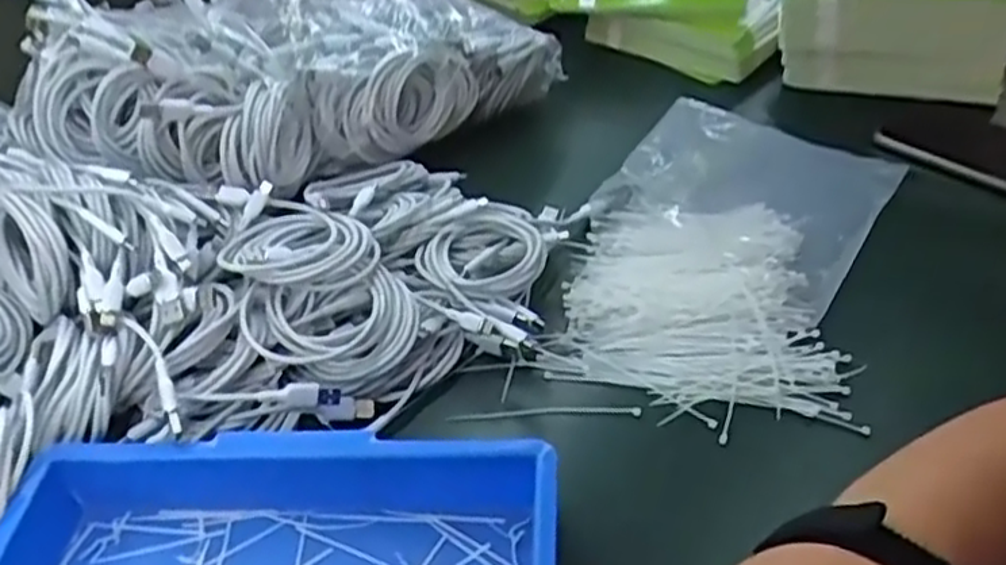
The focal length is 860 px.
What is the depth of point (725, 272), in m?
0.592
